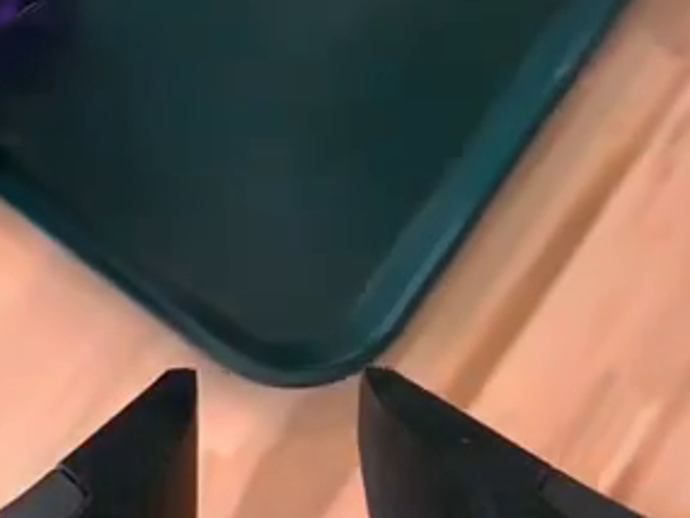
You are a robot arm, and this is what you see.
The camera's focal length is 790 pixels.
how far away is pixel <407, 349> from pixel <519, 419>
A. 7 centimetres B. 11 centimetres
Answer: A
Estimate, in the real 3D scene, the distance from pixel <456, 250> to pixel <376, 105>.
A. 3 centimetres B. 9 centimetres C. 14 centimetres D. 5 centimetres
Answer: B
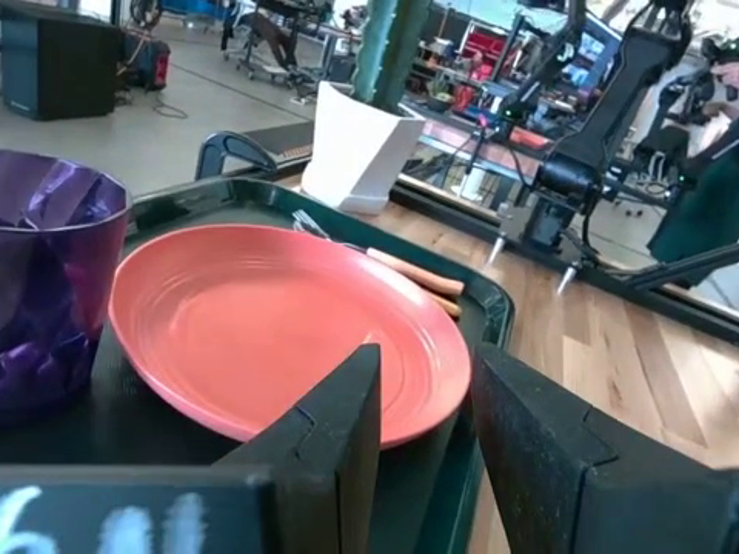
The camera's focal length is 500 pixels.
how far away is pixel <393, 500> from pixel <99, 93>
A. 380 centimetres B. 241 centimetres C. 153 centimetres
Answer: A
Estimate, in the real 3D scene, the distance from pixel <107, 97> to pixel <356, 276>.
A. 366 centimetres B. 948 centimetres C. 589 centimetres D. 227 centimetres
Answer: A
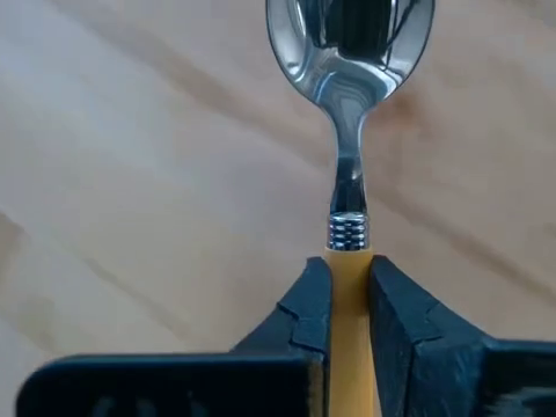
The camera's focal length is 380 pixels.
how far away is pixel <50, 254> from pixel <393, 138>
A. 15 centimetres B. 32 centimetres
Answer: A
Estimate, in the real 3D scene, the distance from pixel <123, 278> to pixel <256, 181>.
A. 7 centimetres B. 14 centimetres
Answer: A
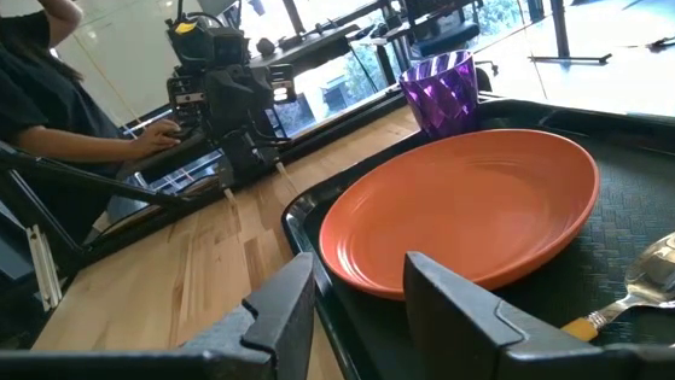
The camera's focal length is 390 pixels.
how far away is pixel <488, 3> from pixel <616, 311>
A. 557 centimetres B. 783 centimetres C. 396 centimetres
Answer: C
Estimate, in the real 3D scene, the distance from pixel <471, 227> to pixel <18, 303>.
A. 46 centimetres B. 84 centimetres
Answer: B
